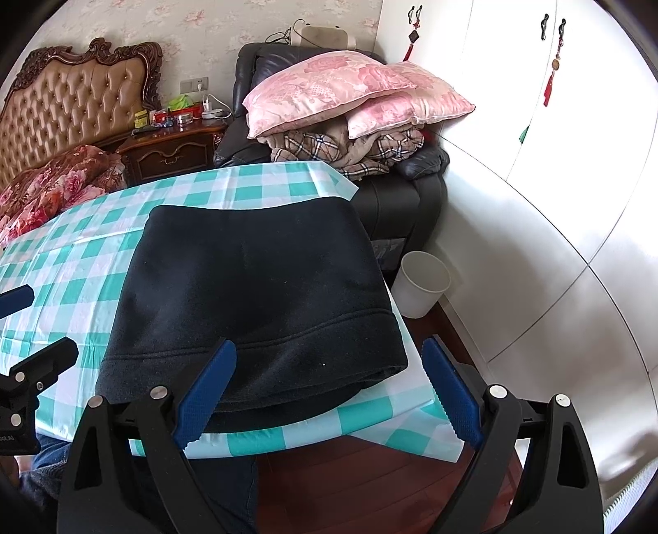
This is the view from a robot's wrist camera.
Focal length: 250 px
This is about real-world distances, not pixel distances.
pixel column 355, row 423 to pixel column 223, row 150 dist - 833mm
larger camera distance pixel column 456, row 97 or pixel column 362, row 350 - pixel column 456, row 97
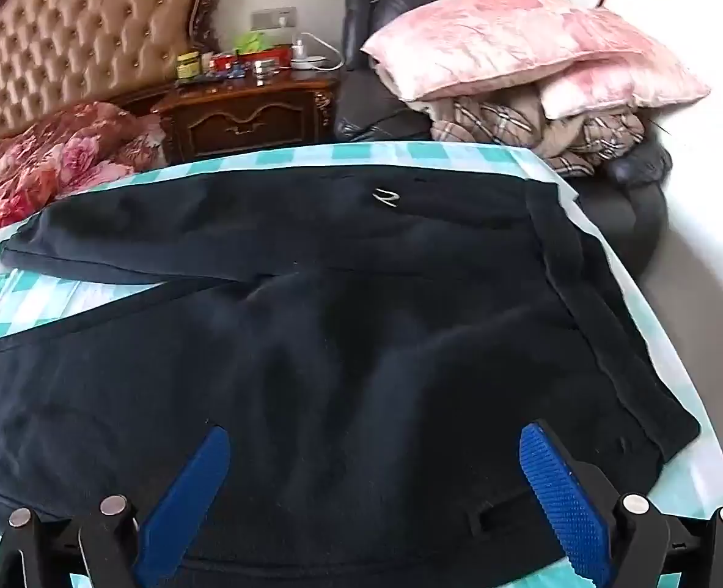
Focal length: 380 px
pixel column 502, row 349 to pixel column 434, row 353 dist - 47mm
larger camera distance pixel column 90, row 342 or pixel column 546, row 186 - pixel column 546, row 186
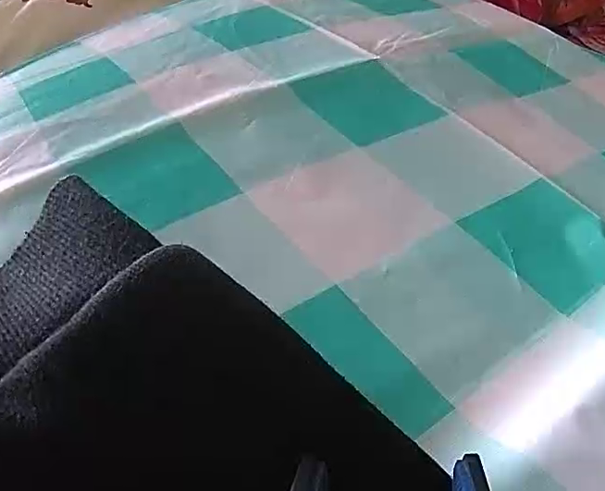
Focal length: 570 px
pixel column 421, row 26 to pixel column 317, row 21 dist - 68mm
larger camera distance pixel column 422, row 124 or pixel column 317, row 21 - pixel column 317, row 21
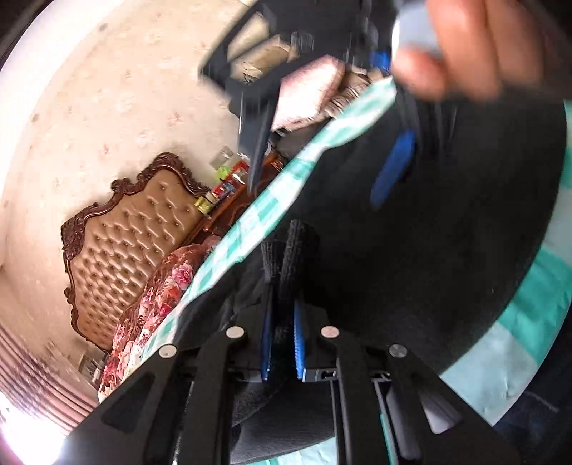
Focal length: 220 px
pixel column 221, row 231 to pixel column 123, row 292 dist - 1121mm
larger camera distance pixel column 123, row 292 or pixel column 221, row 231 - pixel column 123, row 292
